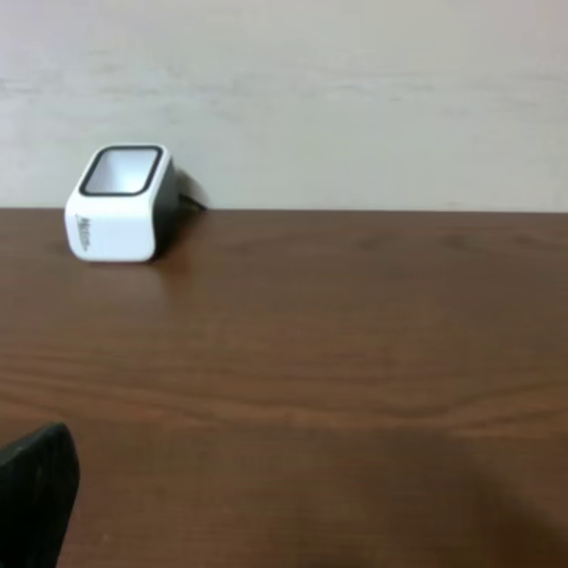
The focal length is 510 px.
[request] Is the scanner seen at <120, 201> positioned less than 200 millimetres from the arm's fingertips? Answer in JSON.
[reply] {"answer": false}
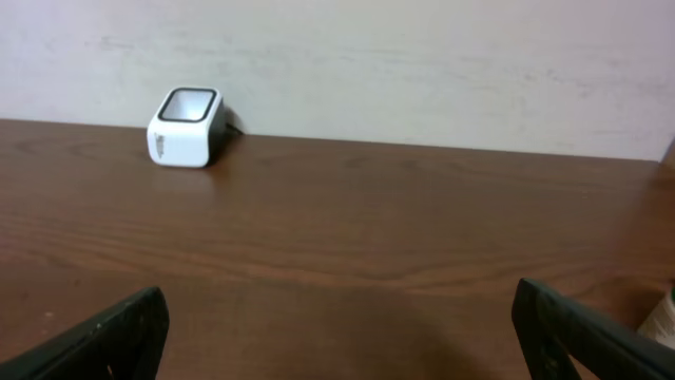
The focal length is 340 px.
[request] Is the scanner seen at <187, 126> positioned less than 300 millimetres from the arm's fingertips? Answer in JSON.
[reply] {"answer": false}
